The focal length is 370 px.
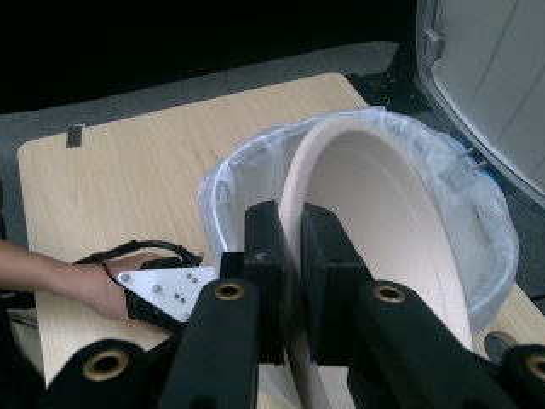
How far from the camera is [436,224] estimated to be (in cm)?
21.4

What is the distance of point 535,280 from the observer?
1.345 metres

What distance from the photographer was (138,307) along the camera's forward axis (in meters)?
0.349

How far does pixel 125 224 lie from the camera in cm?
50.6

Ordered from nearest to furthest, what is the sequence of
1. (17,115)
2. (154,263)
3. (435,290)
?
(435,290), (154,263), (17,115)

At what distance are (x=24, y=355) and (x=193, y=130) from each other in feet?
1.326

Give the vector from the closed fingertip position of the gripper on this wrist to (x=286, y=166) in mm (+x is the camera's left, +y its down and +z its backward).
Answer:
(-10, -39, -206)

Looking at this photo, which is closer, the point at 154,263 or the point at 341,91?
the point at 154,263

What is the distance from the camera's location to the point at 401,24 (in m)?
1.695

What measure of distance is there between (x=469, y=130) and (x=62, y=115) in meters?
1.514

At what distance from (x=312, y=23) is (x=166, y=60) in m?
0.596

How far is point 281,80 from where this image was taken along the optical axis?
1630 mm

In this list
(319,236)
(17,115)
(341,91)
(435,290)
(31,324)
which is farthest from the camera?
(17,115)

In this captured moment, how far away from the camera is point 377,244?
214 millimetres

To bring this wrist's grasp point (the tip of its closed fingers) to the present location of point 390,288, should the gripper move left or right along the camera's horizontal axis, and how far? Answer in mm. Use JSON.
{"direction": "right", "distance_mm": 21}

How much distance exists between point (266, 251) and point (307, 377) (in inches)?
1.18

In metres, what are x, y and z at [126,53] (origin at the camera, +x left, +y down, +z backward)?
(0.487, -0.505, -1.207)

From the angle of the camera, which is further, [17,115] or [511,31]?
[17,115]

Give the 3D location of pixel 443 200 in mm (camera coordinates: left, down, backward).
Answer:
(-139, -4, -310)

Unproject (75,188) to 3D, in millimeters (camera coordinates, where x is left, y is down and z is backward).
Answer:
(290, -24, -527)

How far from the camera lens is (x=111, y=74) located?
125.0 centimetres

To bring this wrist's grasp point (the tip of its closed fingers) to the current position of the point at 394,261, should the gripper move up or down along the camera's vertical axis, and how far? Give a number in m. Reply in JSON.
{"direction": "down", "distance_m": 0.025}

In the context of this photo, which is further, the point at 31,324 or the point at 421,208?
the point at 31,324

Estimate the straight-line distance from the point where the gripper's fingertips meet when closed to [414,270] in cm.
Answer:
12.6

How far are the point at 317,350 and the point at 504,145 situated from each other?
0.855 feet

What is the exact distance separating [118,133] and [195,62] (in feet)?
2.899

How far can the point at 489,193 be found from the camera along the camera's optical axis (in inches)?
11.26
